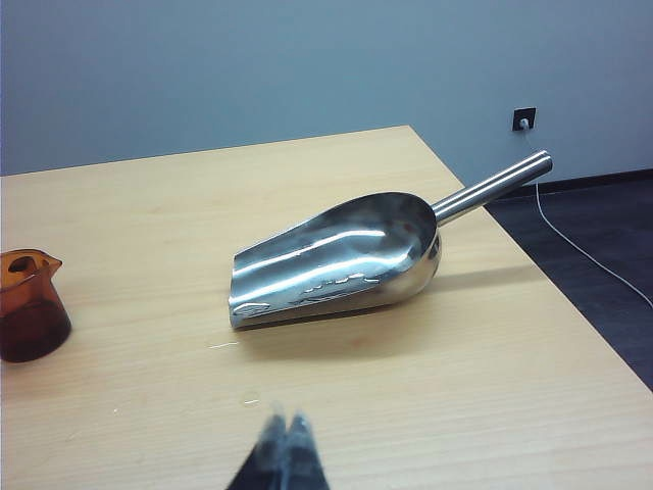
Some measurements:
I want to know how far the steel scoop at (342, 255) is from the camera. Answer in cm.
36.8
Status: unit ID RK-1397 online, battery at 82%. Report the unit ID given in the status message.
RK-1397
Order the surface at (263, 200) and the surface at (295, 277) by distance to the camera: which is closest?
surface at (295, 277)
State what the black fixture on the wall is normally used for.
Supplying electrical power
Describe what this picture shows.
A shiny metal scoop lies on a light wooden table with a brown translucent spouted cup at the left, in front of a bluish-grey wall with a cable plugged into a black outlet.
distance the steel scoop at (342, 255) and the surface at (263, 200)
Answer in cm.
18.3
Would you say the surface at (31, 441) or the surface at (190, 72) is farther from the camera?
surface at (190, 72)
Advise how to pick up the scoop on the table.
Grip it by its handle.
